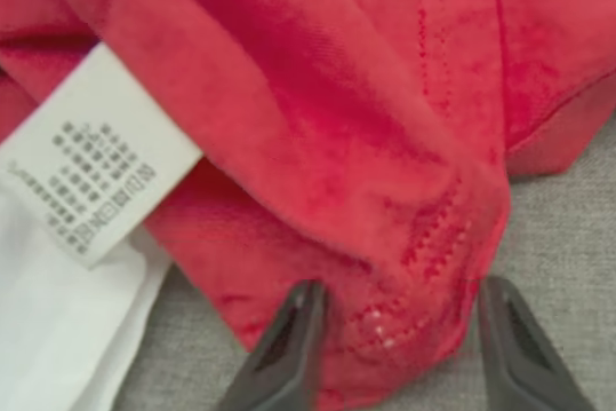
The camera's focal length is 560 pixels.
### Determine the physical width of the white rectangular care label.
30 millimeters

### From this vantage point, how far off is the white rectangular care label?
96 millimeters

